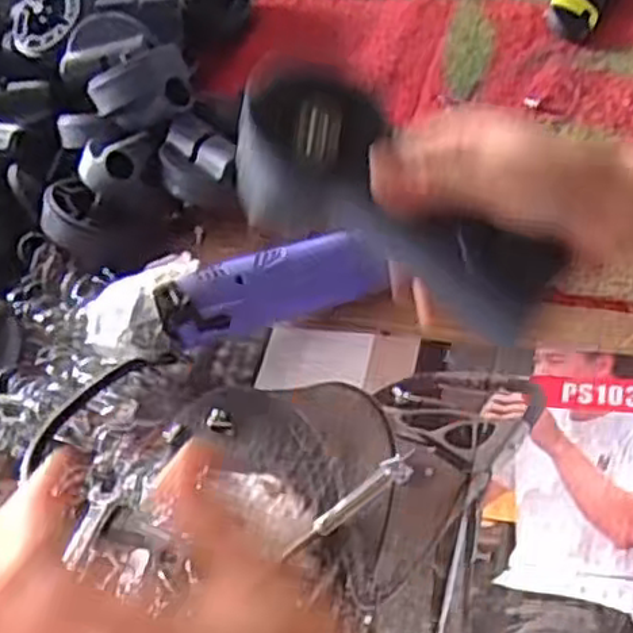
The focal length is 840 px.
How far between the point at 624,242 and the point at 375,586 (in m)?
0.21

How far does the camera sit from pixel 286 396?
0.50m

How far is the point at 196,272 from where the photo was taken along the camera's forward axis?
0.50m

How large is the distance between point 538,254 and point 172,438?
0.782 ft

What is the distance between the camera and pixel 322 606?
0.41m

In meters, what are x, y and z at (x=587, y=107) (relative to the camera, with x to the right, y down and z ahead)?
(0.205, -0.158, 0.634)

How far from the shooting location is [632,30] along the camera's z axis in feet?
2.27

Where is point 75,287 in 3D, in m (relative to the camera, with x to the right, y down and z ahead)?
(-0.150, -0.016, 0.569)

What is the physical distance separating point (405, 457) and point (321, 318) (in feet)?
0.37

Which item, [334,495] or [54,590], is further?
[334,495]

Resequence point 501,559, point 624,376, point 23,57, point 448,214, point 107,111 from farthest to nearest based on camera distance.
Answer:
1. point 23,57
2. point 107,111
3. point 624,376
4. point 501,559
5. point 448,214

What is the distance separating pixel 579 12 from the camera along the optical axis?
688mm

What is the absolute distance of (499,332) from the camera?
40.3 centimetres

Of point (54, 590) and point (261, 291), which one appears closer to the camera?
point (54, 590)

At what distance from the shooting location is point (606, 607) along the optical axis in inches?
14.98

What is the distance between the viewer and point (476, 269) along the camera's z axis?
0.39 m

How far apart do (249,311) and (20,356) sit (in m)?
0.14

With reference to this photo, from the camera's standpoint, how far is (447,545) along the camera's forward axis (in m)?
0.43

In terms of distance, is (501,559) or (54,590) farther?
(501,559)

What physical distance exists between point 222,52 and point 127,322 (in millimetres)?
355

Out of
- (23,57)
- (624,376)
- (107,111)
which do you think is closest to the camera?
(624,376)

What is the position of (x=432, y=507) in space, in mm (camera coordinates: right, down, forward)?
(61, 102, 439)

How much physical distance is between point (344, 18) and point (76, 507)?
0.48 m
